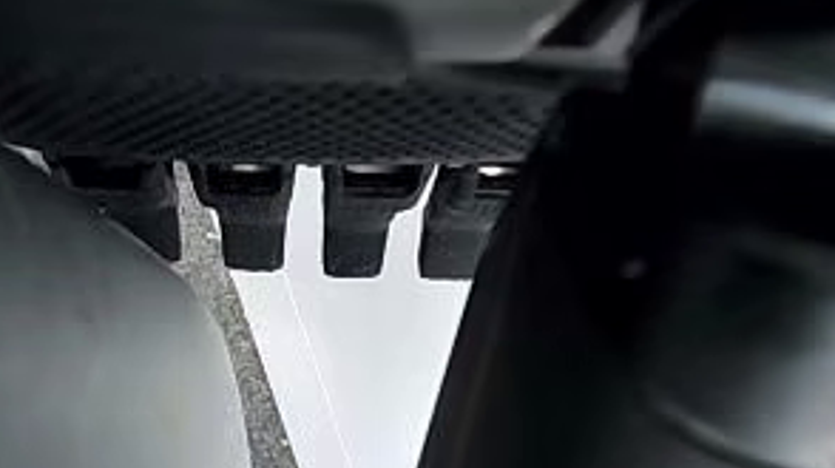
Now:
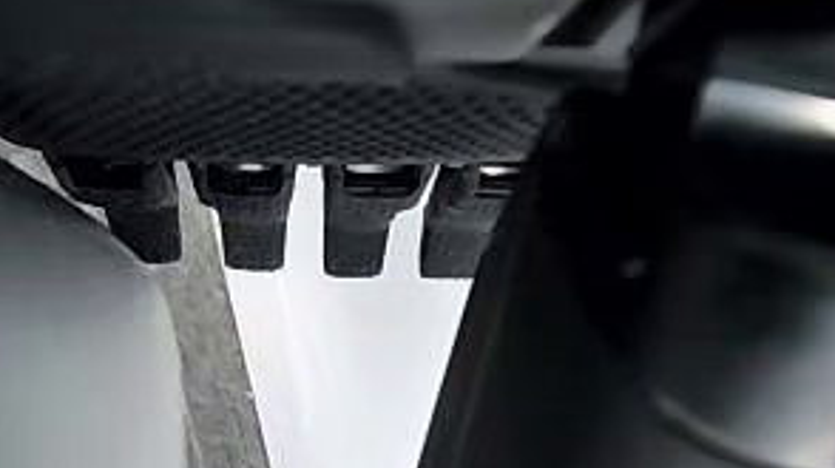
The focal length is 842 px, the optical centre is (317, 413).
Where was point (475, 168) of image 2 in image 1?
on the gripper
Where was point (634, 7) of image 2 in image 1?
on the gripper
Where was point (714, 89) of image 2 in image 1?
on the gripper
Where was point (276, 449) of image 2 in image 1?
out of view
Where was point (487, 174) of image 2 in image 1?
on the gripper
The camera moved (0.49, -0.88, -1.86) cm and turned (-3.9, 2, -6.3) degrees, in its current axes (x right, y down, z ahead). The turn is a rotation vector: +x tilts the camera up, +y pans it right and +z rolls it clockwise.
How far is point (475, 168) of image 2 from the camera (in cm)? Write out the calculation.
Same point in image 1: it moves with the camera, so can't triangulate
Depth by eye ≈ 10.2 cm
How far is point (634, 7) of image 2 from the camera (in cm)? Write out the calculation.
Same point in image 1: it moves with the camera, so can't triangulate
Depth by eye ≈ 5.2 cm
